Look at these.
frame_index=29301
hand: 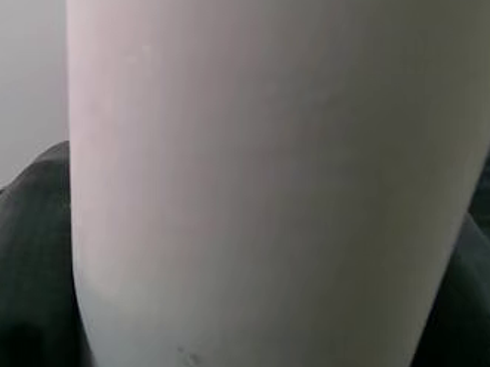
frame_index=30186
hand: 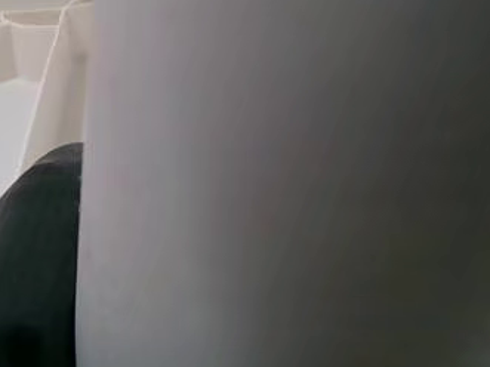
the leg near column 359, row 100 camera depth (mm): 50
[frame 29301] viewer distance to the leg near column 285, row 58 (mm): 49
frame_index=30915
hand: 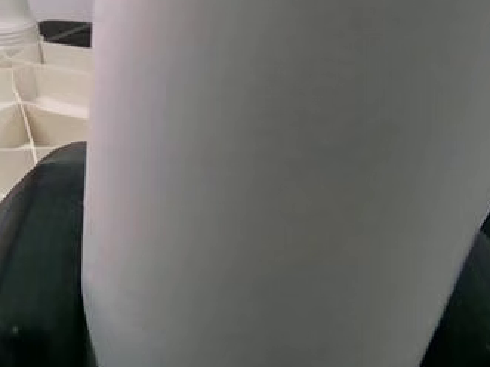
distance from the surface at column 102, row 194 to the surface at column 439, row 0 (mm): 32
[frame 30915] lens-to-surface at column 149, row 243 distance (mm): 52
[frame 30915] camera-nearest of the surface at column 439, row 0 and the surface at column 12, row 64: surface at column 439, row 0
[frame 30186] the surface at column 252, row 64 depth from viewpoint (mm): 50
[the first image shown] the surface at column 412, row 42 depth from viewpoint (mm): 51
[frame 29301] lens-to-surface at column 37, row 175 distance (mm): 71
